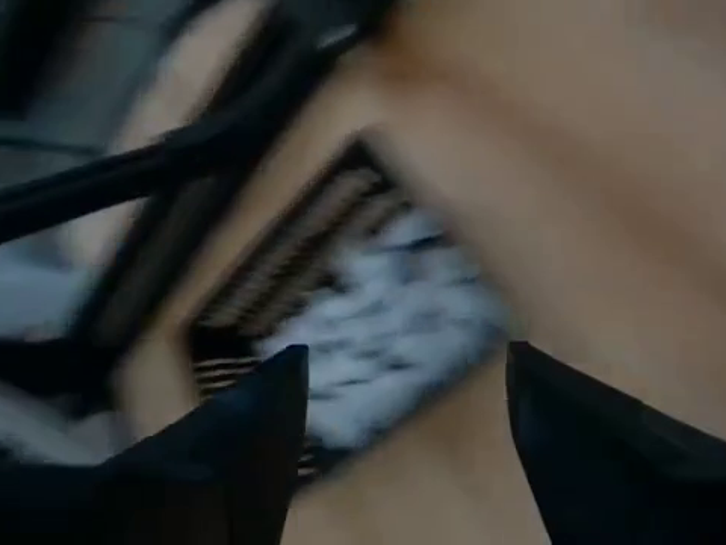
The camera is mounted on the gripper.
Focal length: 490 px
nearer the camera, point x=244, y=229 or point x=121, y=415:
point x=244, y=229
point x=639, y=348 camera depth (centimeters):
18.6
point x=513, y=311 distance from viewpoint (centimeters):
21.7
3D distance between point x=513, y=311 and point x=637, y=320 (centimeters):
4.9
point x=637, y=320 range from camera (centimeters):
18.7
